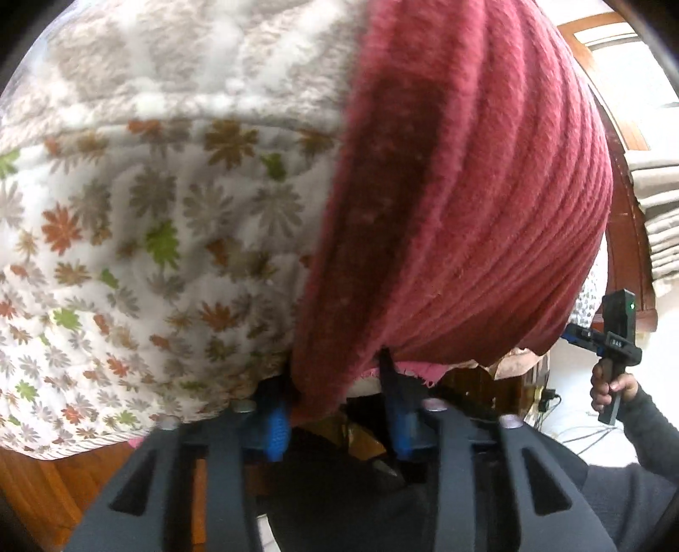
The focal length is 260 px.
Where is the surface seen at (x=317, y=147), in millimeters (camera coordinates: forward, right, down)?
(115, -10, -68)

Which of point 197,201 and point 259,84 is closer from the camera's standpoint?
point 259,84

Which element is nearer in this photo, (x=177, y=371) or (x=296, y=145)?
(x=296, y=145)

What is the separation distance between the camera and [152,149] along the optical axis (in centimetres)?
8.3

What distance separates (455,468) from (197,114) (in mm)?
156

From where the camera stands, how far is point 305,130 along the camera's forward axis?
108 mm

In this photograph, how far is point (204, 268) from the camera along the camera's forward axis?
12.8 cm

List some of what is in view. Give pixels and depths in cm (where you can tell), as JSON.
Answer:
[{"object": "floral quilt", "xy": [149, 234], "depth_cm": 10.6}, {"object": "dark red ribbed garment", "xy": [467, 191]}]

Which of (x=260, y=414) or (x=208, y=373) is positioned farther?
(x=208, y=373)

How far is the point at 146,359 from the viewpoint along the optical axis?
14.5 centimetres

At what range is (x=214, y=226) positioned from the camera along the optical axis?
118 mm

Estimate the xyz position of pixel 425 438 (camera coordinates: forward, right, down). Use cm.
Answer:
(6.3, 2.6, 4.4)

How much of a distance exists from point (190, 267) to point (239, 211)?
0.041m

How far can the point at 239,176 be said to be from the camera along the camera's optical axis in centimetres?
11.0

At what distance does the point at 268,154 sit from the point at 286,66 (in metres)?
0.046

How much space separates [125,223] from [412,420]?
0.151 meters

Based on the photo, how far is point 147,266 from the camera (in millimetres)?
114

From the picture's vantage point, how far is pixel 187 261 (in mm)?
122
